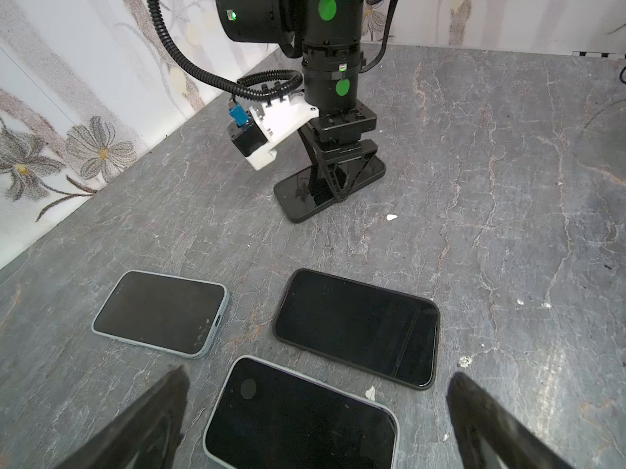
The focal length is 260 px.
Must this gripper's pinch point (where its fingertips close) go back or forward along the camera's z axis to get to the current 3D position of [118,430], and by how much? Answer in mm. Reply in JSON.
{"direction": "back", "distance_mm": 29}

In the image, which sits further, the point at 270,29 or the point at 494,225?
the point at 494,225

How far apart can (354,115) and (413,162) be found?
0.436ft

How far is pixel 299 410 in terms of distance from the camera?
0.714ft

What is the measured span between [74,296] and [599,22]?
0.926 m

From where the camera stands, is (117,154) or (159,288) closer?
(159,288)

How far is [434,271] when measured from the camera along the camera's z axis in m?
0.271

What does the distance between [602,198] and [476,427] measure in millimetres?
347

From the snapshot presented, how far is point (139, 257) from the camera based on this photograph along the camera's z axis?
361mm

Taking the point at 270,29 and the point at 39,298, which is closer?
the point at 270,29

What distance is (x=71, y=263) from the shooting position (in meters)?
0.380

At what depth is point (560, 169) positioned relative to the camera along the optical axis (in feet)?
1.014

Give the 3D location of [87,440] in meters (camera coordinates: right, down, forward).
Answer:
(-0.208, 0.177, 0.247)

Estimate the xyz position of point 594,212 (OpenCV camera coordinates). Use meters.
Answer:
(0.299, -0.022, 0.272)

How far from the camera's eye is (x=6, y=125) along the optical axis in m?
0.396

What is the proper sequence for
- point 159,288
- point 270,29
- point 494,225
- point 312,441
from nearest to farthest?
point 312,441, point 270,29, point 494,225, point 159,288

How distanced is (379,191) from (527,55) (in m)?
0.393

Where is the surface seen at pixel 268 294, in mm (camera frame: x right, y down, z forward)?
(-49, 62, 294)

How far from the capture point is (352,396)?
215 mm

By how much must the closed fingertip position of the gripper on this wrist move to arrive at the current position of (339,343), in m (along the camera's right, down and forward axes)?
(0.024, 0.044, 0.148)

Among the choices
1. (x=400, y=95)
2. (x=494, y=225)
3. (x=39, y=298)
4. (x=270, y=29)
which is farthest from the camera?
(x=400, y=95)

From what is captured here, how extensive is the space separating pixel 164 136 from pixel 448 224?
58.3cm

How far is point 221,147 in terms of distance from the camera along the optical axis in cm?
47.3

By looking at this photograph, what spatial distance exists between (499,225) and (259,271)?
273 mm

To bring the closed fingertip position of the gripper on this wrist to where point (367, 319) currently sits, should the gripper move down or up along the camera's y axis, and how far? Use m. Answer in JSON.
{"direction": "down", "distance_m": 0.026}

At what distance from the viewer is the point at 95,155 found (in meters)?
0.489

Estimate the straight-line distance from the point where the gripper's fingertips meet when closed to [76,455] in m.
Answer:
0.064
